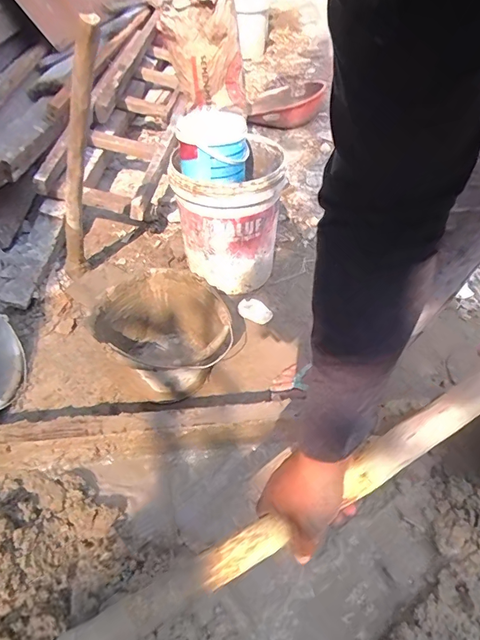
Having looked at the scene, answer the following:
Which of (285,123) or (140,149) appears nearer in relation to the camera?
(140,149)

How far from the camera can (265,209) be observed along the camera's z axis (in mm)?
1115

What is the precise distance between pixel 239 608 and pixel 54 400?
623 mm

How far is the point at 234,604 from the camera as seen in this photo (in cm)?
64.7

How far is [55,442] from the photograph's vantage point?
80.2 cm

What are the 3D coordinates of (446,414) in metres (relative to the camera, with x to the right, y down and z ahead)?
(0.209, 0.096, 0.446)

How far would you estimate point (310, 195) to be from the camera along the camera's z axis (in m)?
1.673

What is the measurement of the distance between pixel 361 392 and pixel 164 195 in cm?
142.4

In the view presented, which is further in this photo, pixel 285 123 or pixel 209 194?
pixel 285 123

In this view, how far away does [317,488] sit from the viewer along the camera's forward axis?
16.73 inches

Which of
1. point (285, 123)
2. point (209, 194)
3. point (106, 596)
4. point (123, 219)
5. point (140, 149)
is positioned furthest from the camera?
point (285, 123)

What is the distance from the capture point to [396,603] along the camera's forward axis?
677 mm

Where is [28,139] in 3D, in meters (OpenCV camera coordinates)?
(-0.741, -0.633, 1.466)

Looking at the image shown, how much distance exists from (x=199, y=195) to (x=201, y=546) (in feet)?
2.482

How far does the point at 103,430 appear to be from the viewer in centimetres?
81.3

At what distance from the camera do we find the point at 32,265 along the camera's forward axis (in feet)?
4.042

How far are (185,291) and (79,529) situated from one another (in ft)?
1.840

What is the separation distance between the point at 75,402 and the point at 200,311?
369 millimetres

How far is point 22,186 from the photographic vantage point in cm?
139.5

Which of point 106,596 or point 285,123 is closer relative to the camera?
point 106,596

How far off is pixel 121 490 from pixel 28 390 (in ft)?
1.344

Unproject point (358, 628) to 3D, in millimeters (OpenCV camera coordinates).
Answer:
(178, 464, 659)

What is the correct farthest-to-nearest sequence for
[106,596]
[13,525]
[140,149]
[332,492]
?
[140,149] > [13,525] > [106,596] > [332,492]
